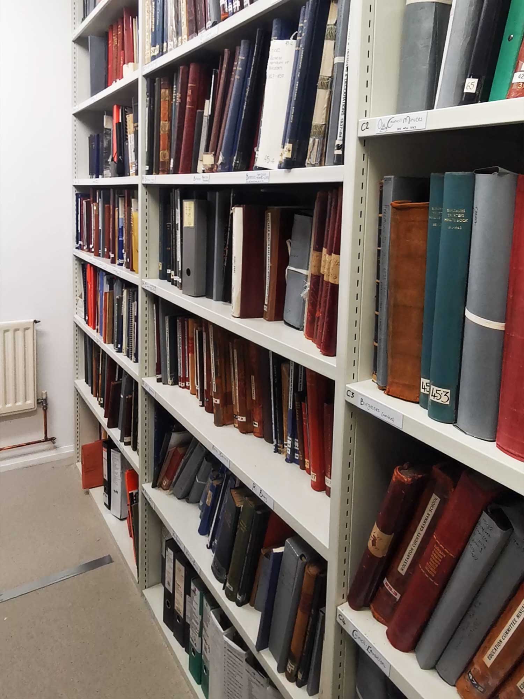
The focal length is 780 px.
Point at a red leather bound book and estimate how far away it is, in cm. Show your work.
Location: (440, 557)
Edge pixels: (395, 647), (482, 475)
Size in pixels = √((482 − 395)² + (647 − 475)²) = 193 px
Actual size ≈ 30.9 cm
Distance = focal length × actual size / size in pixels = 780 × 30.9 / 193 = 124.9 cm
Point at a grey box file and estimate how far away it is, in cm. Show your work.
Location: (486, 301)
Edge pixels: (475, 435), (496, 167)
Size in pixels = √((496 − 475)² + (435 − 167)²) = 269 px
Actual size ≈ 39.3 cm
Distance = focal length × actual size / size in pixels = 780 × 39.3 / 269 = 114.0 cm
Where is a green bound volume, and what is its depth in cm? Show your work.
Location: (450, 294)
Edge pixels: (440, 420), (459, 172)
Size in pixels = √((459 − 440)² + (420 − 172)²) = 249 px
Actual size ≈ 37.7 cm
Distance = focal length × actual size / size in pixels = 780 × 37.7 / 249 = 118.1 cm
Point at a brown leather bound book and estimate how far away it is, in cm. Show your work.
Location: (406, 297)
Edge pixels: (404, 400), (409, 202)
Size in pixels = √((409 − 404)² + (400 − 202)²) = 198 px
Actual size ≈ 32.3 cm
Distance = focal length × actual size / size in pixels = 780 × 32.3 / 198 = 127.2 cm
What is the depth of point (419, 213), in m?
1.237
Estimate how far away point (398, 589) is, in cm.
134.1
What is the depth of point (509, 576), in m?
1.159
